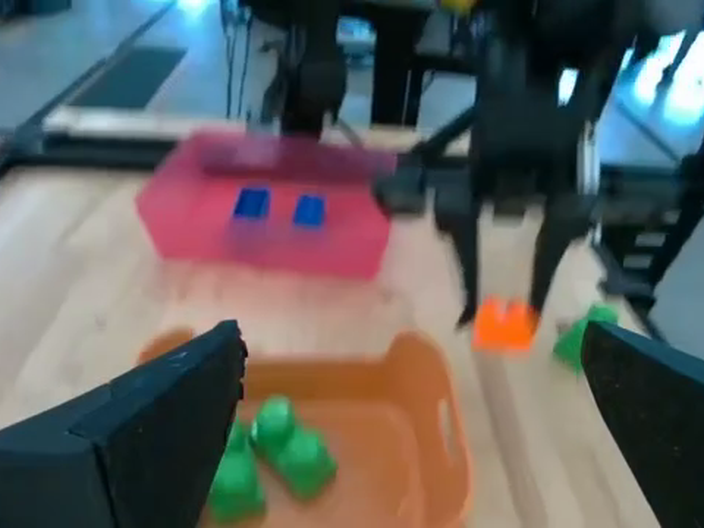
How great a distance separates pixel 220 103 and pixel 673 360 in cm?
307.7

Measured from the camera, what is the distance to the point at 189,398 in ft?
0.272

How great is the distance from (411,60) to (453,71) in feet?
0.298

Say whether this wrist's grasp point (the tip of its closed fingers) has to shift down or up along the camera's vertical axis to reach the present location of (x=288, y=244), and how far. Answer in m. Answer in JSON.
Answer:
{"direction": "up", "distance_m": 0.039}

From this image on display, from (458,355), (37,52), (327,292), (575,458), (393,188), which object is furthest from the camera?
(37,52)

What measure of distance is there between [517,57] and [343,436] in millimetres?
282

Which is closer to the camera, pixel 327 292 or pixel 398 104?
pixel 327 292

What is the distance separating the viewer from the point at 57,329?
41.9cm

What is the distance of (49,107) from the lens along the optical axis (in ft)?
8.791

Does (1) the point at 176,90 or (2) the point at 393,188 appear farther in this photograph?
(1) the point at 176,90

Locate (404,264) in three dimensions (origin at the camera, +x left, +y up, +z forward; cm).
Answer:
(-5.7, -0.1, 51.8)

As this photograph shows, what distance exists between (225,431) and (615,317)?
16.70 inches

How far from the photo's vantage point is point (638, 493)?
33.2 cm

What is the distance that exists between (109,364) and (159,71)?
329.6 cm

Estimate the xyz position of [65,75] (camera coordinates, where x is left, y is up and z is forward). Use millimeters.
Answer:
(1800, 1185, 3039)

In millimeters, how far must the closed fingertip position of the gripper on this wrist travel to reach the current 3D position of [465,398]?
305

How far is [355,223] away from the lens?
0.564 metres

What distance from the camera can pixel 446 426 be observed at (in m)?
0.300

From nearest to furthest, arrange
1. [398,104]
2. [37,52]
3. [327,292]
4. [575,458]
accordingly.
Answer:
[575,458] < [327,292] < [398,104] < [37,52]

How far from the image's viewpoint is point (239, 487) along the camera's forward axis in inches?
11.24

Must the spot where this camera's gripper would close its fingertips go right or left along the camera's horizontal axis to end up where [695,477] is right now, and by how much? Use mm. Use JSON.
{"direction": "right", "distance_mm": 40}

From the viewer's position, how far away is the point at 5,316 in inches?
16.78

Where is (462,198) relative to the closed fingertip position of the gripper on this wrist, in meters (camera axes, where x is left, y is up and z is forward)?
(-0.052, 0.059, 0.174)

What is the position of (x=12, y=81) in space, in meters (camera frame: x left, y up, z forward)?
(2.046, 1.102, 2.926)

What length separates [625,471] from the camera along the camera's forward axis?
1.133 feet

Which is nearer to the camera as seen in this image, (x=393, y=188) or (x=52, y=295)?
(x=393, y=188)

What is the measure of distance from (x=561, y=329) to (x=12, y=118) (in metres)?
3.017
